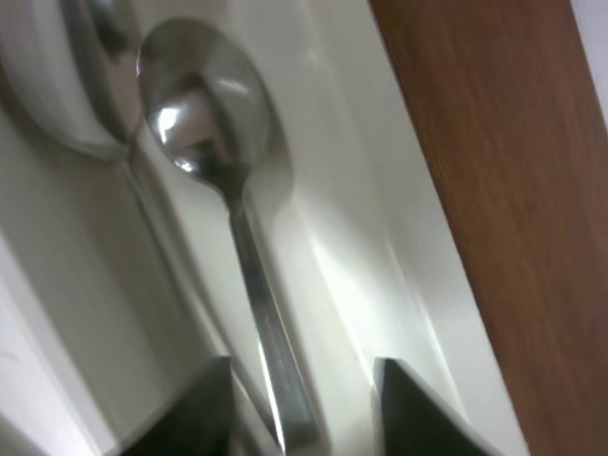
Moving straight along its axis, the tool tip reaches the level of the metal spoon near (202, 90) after 85 millimeters.
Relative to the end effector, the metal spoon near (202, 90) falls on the left.
